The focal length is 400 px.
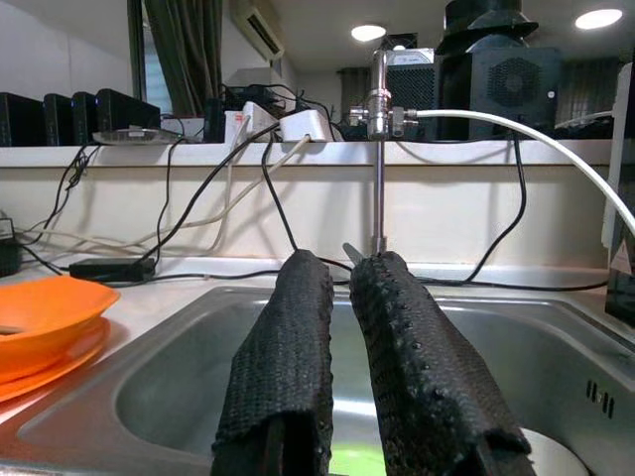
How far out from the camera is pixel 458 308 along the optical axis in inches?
21.83

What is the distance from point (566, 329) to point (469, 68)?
42.6cm

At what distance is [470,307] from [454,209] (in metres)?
0.168

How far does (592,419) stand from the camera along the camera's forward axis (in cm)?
39.1

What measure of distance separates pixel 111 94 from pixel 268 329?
827 mm

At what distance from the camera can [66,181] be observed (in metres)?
0.746

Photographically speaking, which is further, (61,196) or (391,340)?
(61,196)

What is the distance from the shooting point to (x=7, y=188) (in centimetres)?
76.8

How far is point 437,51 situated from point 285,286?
78.4 centimetres

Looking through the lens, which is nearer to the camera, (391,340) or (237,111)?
(391,340)

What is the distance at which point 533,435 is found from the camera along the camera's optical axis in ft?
1.505

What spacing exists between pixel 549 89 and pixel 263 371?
0.737 meters

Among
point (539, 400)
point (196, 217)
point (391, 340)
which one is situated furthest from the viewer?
point (196, 217)

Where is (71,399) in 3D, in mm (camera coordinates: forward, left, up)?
(321, 201, -137)

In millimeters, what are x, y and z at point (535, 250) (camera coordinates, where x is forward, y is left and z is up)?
(630, -347, -30)

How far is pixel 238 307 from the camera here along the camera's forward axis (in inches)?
22.70

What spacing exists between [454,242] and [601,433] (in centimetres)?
32.7

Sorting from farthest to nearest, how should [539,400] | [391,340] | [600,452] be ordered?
1. [539,400]
2. [600,452]
3. [391,340]

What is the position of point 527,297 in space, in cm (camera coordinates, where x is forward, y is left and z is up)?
(58.8, -31.2, -9.8)

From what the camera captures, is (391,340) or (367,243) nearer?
(391,340)

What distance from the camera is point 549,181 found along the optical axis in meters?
0.616

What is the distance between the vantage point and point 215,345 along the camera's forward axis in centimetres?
54.0

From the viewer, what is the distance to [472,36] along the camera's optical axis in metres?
0.716
